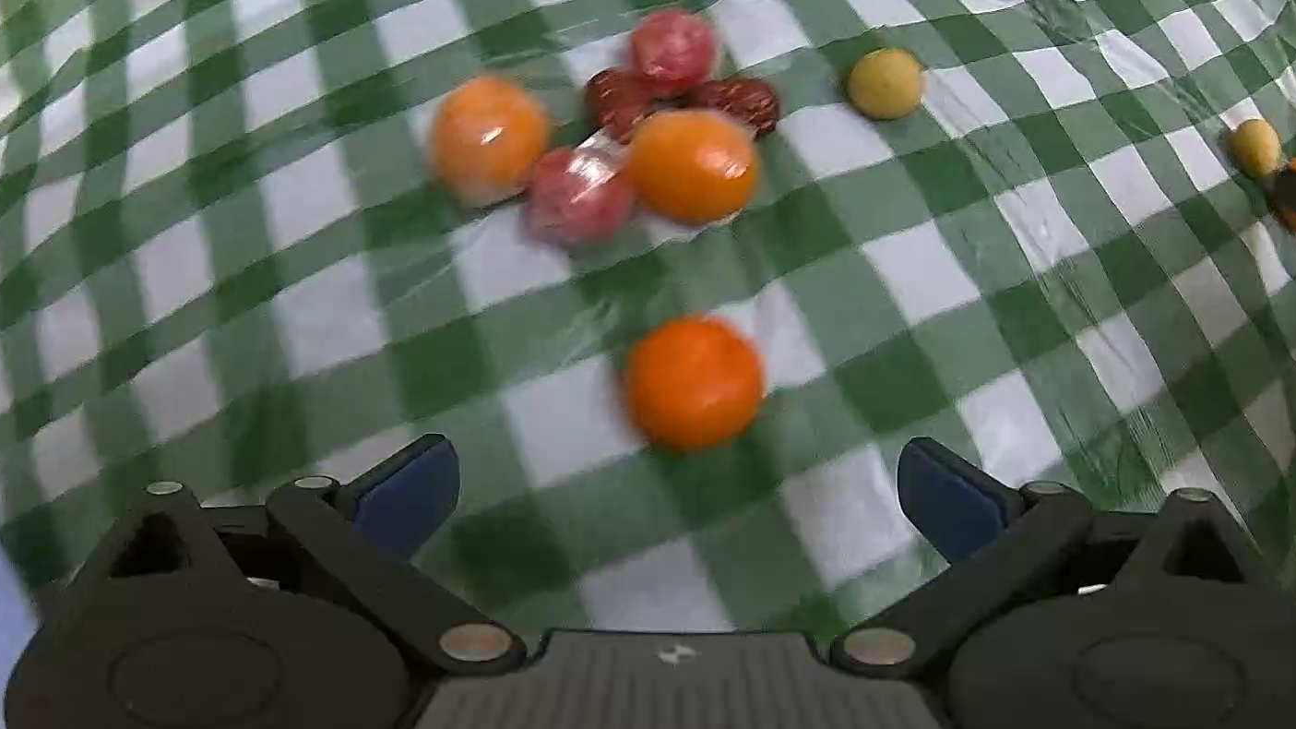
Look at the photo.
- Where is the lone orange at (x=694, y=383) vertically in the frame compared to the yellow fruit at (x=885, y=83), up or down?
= down
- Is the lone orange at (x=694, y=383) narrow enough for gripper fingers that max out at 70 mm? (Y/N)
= Y
